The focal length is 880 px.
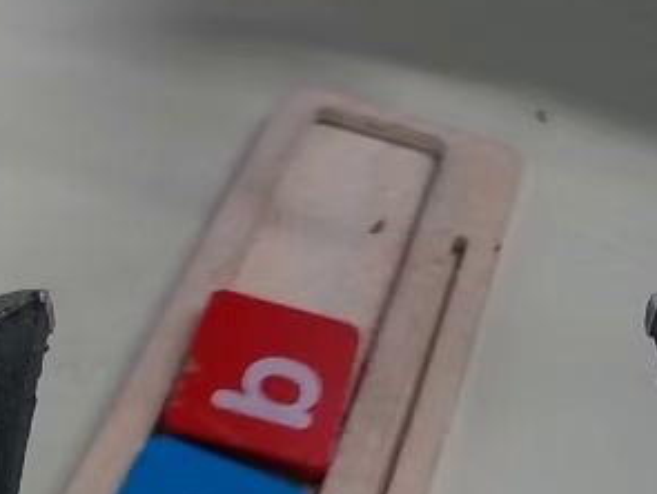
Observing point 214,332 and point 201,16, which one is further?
point 201,16

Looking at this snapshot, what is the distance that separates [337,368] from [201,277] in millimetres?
36

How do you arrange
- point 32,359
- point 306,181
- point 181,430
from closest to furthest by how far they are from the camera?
point 32,359 < point 181,430 < point 306,181

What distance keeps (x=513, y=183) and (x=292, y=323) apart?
0.066 meters

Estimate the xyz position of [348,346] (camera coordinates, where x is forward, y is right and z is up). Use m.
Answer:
(0.166, 0.004, -0.019)

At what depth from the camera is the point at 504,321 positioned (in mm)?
182

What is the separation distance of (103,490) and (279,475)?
31 mm

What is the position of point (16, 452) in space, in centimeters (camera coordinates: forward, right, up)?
(8.9, -3.2, -2.2)

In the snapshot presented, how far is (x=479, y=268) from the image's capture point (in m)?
0.187

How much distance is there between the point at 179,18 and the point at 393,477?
132 mm

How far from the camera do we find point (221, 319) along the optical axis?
6.58 inches

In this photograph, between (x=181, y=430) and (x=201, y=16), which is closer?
(x=181, y=430)

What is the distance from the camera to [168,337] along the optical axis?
170 mm

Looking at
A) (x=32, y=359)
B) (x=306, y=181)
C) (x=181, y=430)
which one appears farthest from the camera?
(x=306, y=181)

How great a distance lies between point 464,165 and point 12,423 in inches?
5.34

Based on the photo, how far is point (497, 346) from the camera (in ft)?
0.585

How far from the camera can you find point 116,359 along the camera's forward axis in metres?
0.170

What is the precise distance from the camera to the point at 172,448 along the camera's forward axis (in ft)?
0.501

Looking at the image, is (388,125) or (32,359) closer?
(32,359)

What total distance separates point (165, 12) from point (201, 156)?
0.050 m

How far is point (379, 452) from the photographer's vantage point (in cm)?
16.0

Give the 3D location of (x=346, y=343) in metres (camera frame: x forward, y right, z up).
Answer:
(0.167, 0.003, -0.018)

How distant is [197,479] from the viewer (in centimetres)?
15.0
